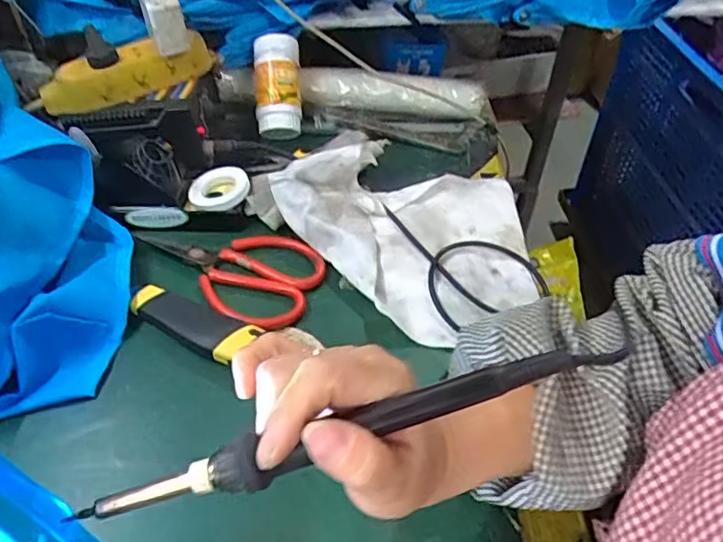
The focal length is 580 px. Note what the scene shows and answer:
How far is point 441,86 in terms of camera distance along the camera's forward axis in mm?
687

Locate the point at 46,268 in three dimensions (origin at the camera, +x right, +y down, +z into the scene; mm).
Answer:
(-257, -2, 463)

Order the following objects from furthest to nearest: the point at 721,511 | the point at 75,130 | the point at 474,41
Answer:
the point at 474,41 > the point at 75,130 > the point at 721,511

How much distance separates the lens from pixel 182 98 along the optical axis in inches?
23.21

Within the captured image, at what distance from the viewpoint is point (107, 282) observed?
48.3 centimetres

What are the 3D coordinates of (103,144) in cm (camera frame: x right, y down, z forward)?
(-25.2, -12.4, 55.8)

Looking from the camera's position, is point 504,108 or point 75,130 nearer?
point 75,130

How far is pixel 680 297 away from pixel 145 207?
1.460 feet

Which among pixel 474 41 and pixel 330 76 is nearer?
pixel 330 76

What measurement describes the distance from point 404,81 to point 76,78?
0.340m

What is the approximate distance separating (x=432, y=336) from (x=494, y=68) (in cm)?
80.2

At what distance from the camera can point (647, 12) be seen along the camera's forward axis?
2.399 ft

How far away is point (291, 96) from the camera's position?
0.663 meters

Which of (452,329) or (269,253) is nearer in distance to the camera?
(452,329)

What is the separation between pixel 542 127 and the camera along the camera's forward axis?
3.740 ft

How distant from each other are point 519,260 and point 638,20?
15.55 inches

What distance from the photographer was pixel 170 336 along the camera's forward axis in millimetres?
472

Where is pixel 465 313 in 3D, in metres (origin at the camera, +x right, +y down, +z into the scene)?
(0.088, 0.036, 0.502)

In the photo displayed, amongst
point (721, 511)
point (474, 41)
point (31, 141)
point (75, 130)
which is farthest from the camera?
point (474, 41)

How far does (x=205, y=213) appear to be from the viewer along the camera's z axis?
560mm

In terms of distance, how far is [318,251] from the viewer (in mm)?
538

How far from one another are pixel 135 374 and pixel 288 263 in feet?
0.548

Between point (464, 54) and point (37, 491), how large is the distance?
40.76 inches
